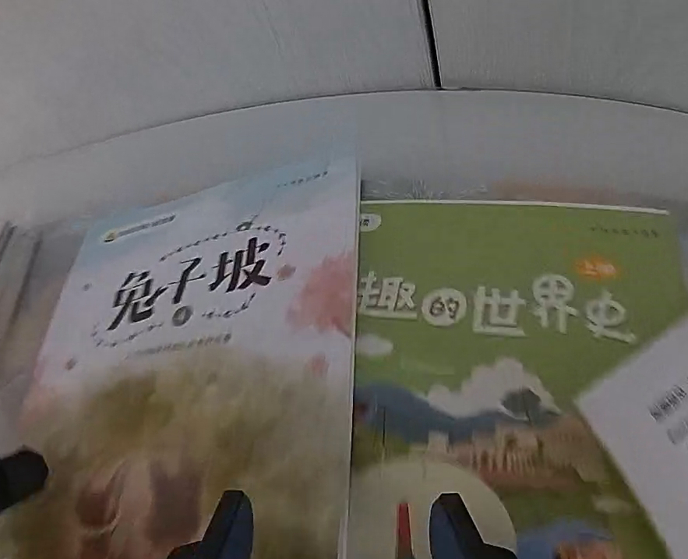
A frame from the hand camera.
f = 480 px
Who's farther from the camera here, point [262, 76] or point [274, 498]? Point [262, 76]
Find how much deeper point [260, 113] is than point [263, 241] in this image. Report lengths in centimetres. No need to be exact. Approx. 7 cm
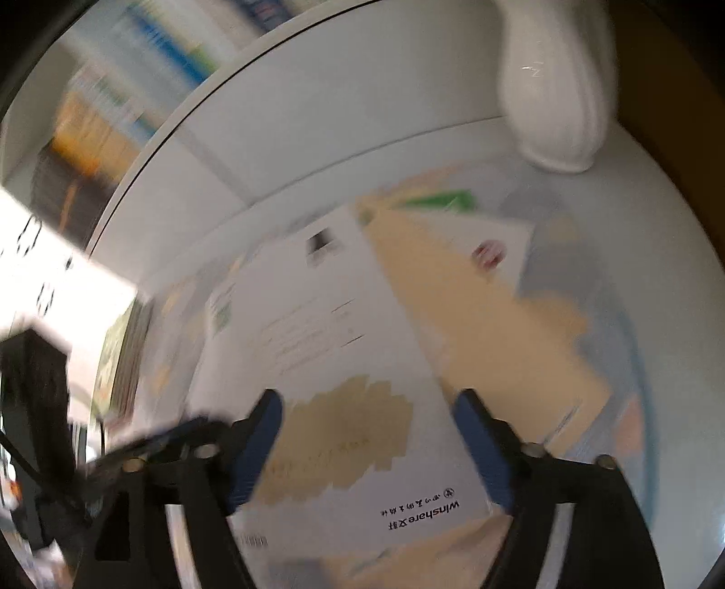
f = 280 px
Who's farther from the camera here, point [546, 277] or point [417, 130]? Point [417, 130]
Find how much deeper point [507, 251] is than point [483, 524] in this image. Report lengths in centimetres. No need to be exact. Approx. 7 cm
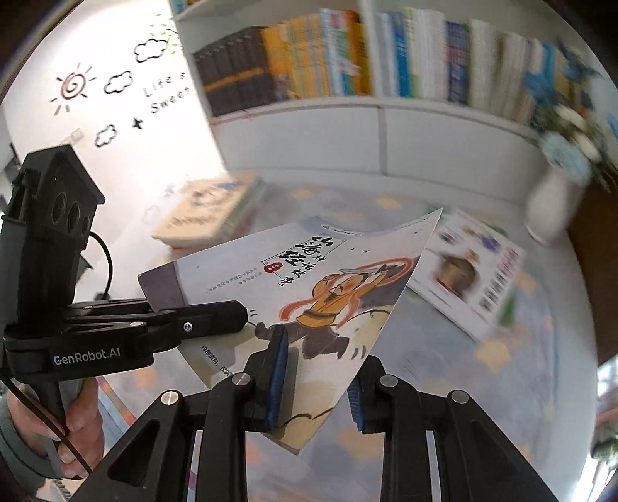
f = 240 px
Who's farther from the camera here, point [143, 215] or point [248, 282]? Point [143, 215]
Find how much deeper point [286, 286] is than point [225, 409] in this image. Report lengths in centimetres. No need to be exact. Approx. 11 cm
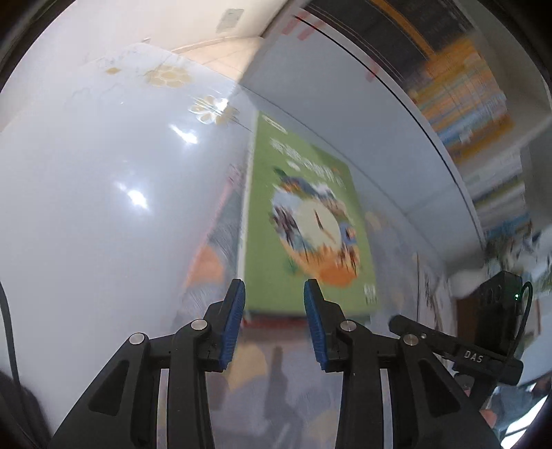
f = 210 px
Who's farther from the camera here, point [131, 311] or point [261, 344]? Point [261, 344]
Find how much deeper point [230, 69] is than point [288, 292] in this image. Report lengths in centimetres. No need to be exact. Approx. 17 cm
